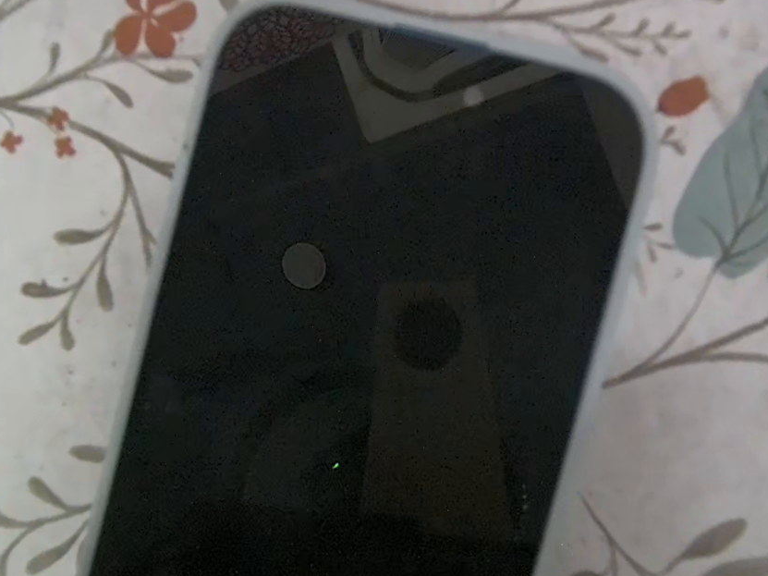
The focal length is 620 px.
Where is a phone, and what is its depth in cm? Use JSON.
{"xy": [392, 271], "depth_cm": 10.5}
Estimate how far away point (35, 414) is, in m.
0.12
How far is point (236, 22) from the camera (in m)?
0.11
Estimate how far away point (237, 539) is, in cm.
10.9
